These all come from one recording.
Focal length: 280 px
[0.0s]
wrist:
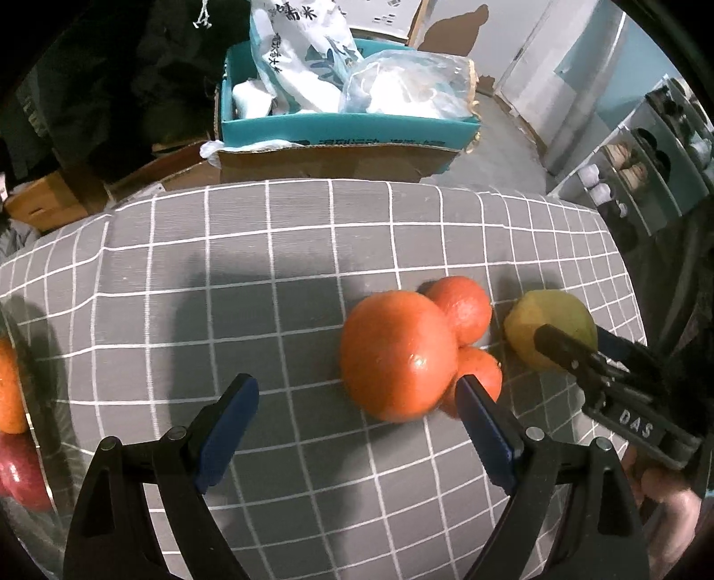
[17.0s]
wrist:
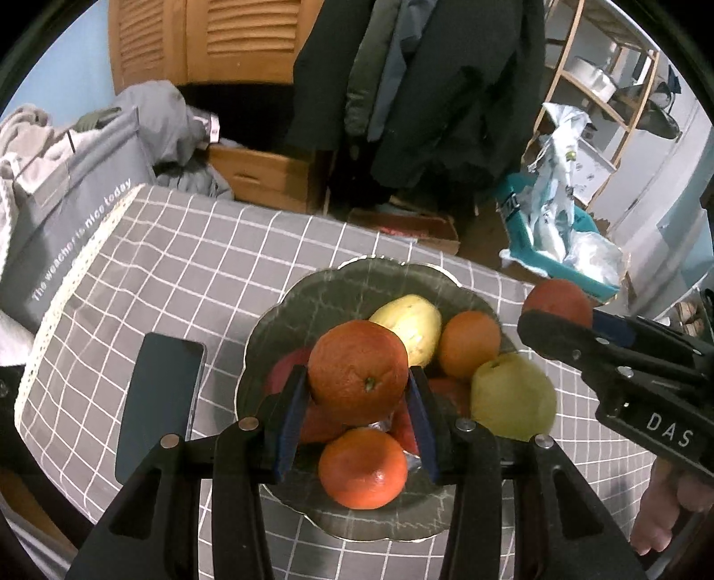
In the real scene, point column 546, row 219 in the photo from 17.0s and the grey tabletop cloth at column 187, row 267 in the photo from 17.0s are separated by 24.7 inches, point to point.
